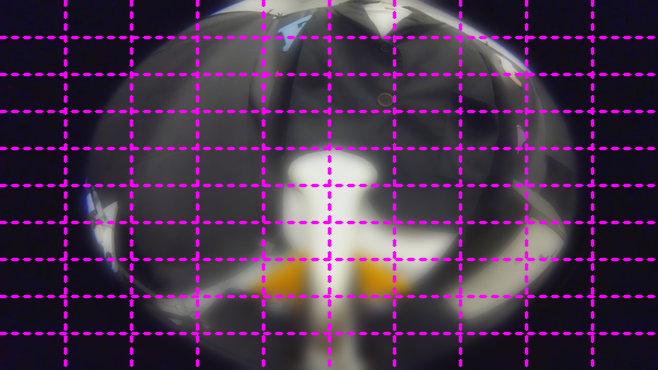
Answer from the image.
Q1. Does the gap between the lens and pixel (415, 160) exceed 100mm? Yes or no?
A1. yes

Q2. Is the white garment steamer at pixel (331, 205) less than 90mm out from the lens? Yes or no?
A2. no

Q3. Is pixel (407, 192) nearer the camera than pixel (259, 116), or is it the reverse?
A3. pixel (407, 192)

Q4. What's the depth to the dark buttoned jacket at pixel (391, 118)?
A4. 211mm

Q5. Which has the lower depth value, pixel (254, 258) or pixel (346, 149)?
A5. pixel (346, 149)

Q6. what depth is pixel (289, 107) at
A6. 278mm

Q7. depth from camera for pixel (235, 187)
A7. 747mm

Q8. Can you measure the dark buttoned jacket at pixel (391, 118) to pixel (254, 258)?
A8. 1035mm

